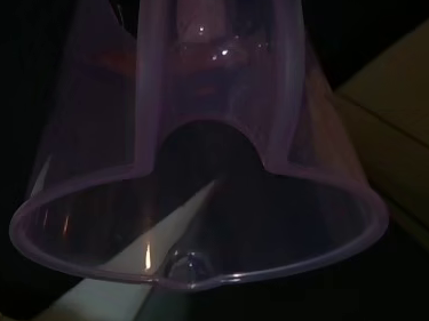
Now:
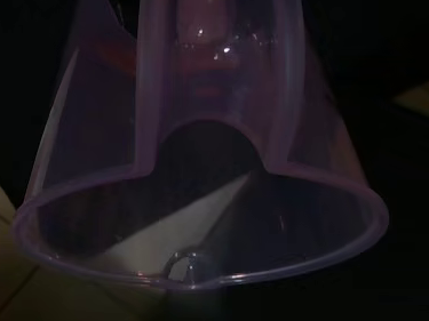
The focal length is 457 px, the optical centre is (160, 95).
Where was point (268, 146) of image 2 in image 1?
on the gripper
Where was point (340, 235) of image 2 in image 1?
on the gripper
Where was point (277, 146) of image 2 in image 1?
on the gripper
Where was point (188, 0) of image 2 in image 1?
on the gripper
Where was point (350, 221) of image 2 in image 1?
on the gripper
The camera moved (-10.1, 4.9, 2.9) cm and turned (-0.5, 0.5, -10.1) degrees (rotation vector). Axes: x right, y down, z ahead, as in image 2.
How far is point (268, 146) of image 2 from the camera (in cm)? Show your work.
Match in image 1: it moves with the camera, so can't triangulate
Estimated depth: about 7.7 cm
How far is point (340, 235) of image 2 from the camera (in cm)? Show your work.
Match in image 1: it moves with the camera, so can't triangulate
Estimated depth: about 11.0 cm
